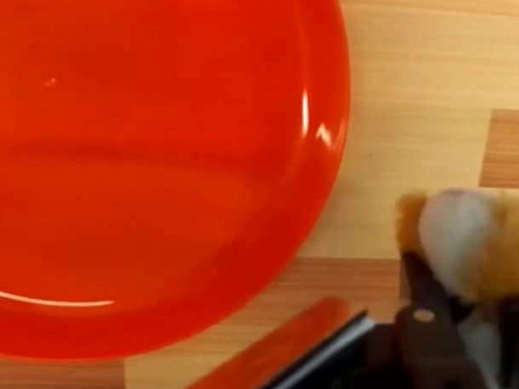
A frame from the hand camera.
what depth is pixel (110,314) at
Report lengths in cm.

22.9 centimetres

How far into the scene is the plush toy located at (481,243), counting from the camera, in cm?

14.9 centimetres

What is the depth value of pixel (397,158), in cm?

21.2 centimetres

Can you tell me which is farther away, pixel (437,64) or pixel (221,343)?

pixel (221,343)

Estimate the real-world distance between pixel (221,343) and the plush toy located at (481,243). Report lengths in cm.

11.9 centimetres

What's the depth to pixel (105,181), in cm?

21.8 centimetres

